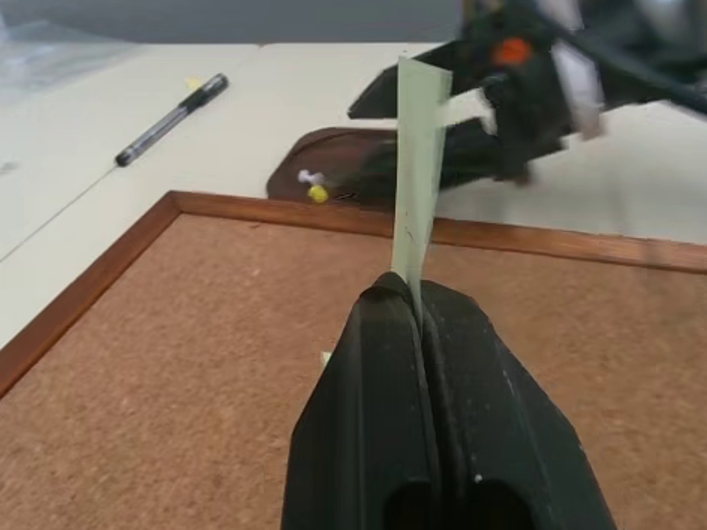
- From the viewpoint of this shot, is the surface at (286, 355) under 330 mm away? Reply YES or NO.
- YES.
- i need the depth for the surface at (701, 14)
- 206 mm.
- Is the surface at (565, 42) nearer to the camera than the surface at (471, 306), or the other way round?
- The surface at (471, 306).
